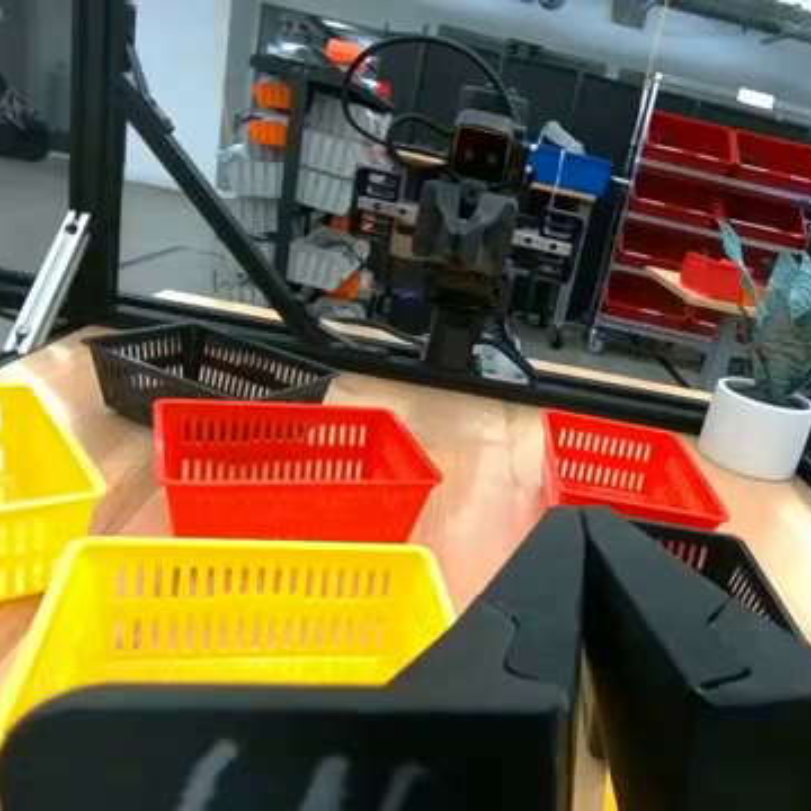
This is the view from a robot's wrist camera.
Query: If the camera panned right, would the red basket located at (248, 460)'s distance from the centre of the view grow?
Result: Yes
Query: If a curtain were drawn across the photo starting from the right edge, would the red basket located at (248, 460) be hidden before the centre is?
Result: No
